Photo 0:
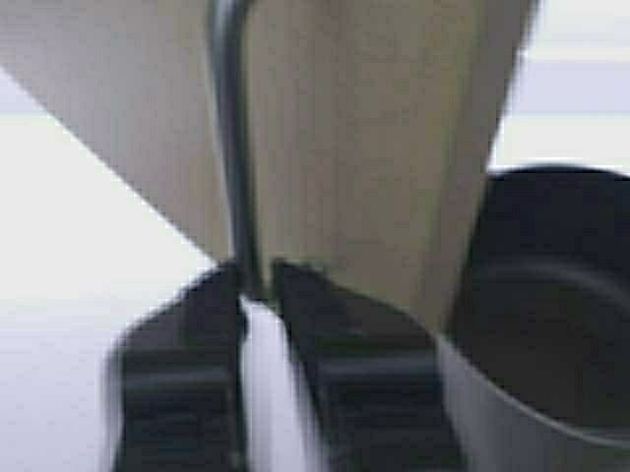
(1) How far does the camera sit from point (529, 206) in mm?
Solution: 591 mm
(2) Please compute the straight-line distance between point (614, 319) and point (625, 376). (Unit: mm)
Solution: 54 mm
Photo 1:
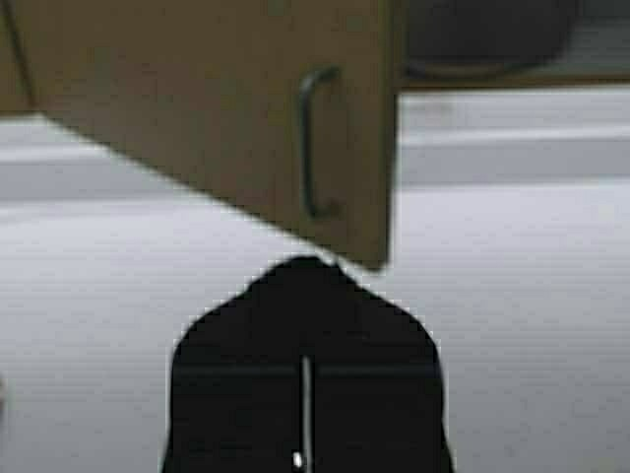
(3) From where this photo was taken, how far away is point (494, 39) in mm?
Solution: 602 mm
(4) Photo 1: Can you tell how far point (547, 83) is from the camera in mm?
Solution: 607 mm
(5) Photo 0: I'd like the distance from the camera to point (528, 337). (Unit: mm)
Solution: 574 mm
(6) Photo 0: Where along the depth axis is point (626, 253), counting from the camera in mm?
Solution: 558 mm
